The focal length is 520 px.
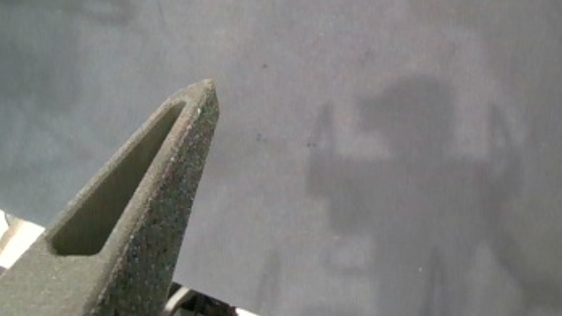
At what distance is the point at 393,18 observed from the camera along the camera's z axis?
1.023 feet

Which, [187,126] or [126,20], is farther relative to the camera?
[126,20]

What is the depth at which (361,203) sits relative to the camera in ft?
1.102

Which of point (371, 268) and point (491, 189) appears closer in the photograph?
point (491, 189)

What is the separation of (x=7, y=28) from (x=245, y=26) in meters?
0.160

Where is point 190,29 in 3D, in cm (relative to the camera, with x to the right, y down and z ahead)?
(-5.6, -8.2, 34.3)

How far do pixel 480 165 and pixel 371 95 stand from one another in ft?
0.268

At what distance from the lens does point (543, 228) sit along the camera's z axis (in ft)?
1.021

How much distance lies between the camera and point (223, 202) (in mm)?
357

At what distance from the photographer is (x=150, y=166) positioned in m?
0.100

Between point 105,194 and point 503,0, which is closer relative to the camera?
point 105,194

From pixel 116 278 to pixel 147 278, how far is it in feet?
0.038

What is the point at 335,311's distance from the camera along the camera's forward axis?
1.155ft

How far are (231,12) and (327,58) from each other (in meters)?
0.068

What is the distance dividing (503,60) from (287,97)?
137 millimetres

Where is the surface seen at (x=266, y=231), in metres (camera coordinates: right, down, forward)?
(-0.008, 0.048, 0.354)

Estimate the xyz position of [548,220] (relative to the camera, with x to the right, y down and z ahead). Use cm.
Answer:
(16.8, 4.0, 31.0)

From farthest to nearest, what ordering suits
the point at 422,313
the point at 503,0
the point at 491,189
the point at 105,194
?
the point at 422,313 > the point at 491,189 > the point at 503,0 > the point at 105,194

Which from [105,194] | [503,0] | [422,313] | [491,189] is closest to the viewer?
[105,194]

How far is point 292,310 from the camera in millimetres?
359

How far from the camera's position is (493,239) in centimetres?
32.0

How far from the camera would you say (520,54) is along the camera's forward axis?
0.975ft

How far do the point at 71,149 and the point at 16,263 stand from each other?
30.7 cm
